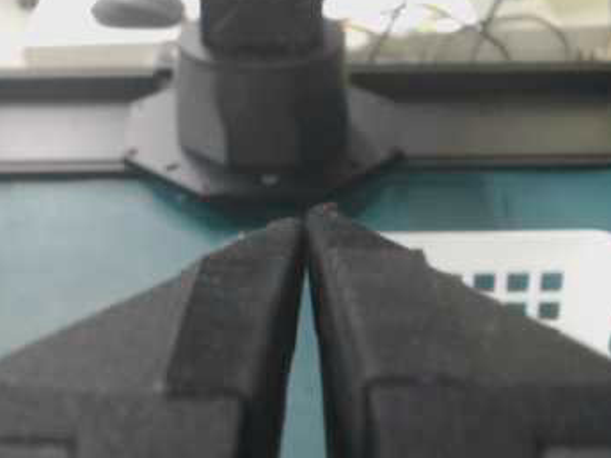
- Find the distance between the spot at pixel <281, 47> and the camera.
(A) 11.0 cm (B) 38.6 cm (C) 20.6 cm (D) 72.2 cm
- D
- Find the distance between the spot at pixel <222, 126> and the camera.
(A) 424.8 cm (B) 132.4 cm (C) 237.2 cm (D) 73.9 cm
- D
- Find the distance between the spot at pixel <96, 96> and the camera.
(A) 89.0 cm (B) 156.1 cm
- A
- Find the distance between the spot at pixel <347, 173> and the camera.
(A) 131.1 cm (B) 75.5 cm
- B
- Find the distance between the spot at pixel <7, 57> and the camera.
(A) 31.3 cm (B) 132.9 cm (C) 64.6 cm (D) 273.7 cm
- D
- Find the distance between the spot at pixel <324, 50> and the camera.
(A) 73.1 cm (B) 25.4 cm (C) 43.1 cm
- A
